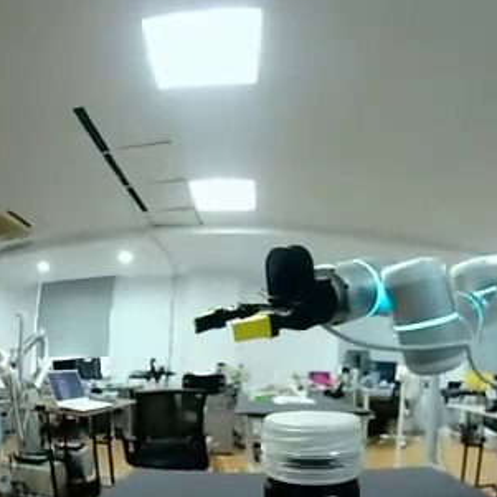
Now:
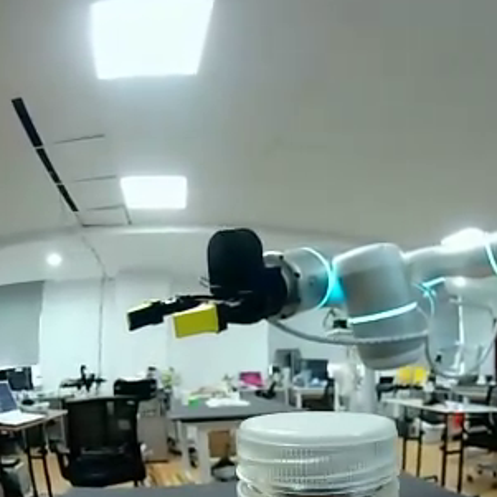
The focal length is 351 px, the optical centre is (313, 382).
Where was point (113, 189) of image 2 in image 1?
[182, 191]
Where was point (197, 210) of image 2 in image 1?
[267, 212]
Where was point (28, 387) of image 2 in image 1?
[97, 376]
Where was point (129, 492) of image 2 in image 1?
[190, 475]
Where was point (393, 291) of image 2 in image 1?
[435, 302]
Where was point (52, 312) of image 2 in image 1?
[122, 307]
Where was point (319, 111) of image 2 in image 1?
[380, 117]
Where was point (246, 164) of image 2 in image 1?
[313, 168]
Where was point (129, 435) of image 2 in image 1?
[195, 426]
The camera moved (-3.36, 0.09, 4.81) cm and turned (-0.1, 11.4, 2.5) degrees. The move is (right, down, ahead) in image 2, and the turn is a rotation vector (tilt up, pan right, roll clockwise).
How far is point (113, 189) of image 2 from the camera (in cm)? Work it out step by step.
Match in image 1: (182, 191)
Lens distortion: too large to triangulate
Depth: about 189.7 cm
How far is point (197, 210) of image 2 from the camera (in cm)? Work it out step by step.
Match in image 1: (267, 212)
Lens distortion: too large to triangulate
Depth: about 245.8 cm
